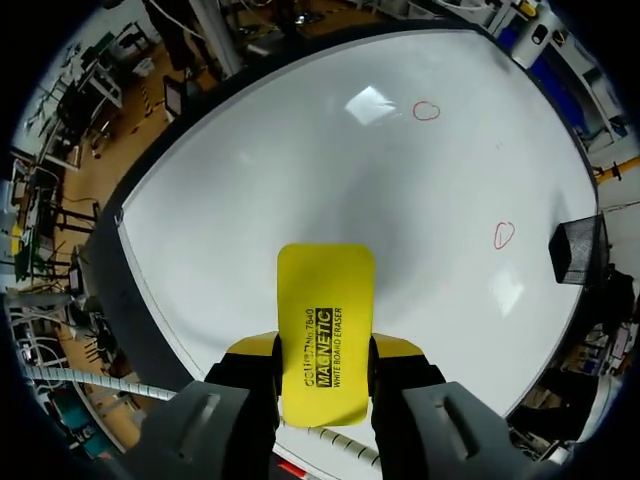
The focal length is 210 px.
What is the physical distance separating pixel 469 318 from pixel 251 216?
0.742ft

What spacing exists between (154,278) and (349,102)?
10.90 inches

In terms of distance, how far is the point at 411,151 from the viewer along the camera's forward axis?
0.18 meters

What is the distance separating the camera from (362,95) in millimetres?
183

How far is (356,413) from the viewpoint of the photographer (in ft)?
0.28

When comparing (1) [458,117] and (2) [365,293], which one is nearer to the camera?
(2) [365,293]

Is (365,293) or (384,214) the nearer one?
(365,293)

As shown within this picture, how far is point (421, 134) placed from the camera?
7.01 inches

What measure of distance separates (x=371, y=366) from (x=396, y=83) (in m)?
0.27

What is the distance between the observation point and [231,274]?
168 millimetres

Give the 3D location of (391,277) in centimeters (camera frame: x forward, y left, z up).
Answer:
(16.7, -5.4, -2.7)

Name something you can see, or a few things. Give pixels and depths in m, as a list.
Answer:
- eraser (326, 290): 0.094 m

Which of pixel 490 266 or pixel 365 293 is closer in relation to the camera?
pixel 365 293

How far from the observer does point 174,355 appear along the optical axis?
16.1 cm

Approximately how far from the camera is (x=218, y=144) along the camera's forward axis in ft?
0.59

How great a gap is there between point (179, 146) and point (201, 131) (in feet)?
0.11

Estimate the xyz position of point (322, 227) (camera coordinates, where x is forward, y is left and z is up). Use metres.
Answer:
(0.171, 0.002, 0.014)

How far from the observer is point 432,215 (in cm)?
17.1
